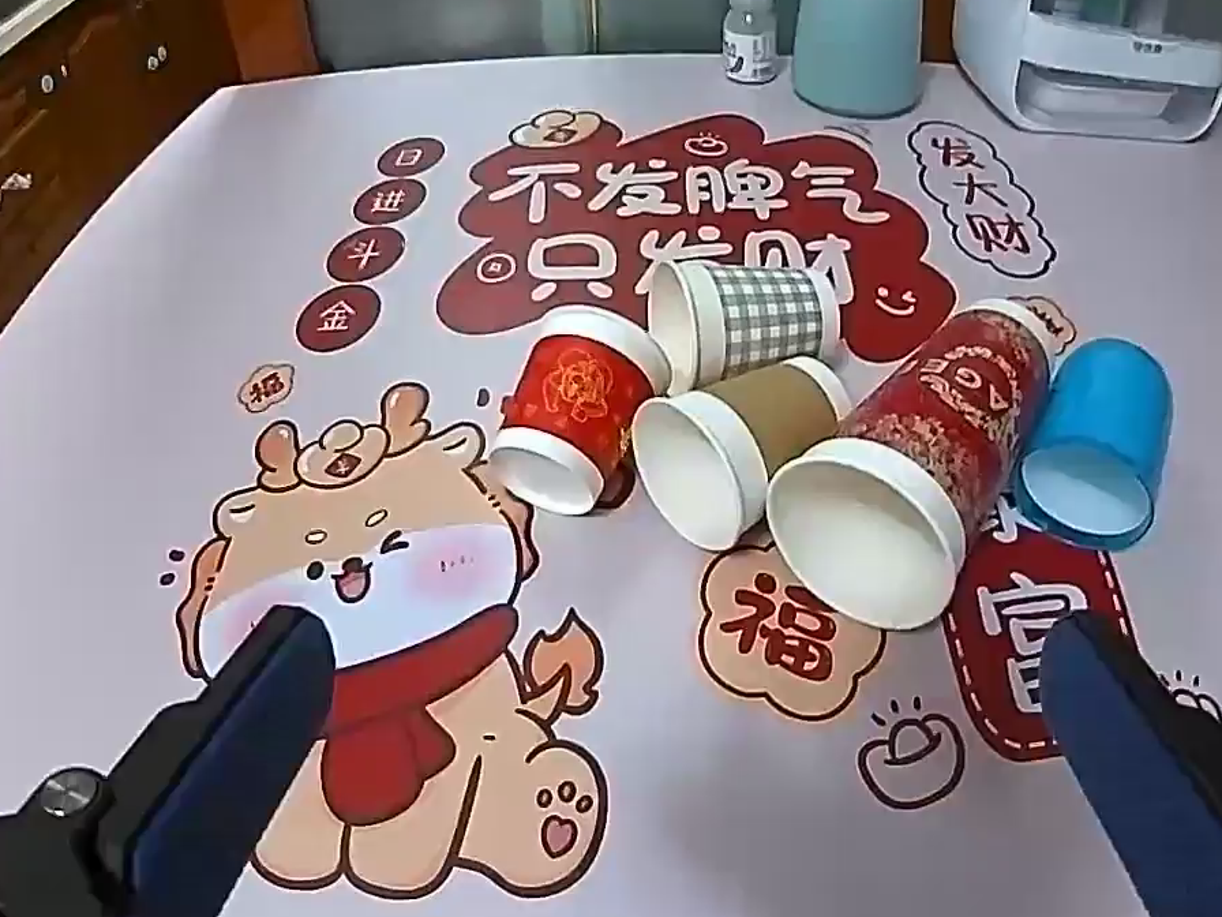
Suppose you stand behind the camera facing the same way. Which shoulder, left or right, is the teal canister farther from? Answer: left
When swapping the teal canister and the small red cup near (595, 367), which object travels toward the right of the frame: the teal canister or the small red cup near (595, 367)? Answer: the small red cup
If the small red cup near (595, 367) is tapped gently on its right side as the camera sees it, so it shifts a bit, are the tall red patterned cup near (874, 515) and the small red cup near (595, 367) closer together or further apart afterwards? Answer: further apart
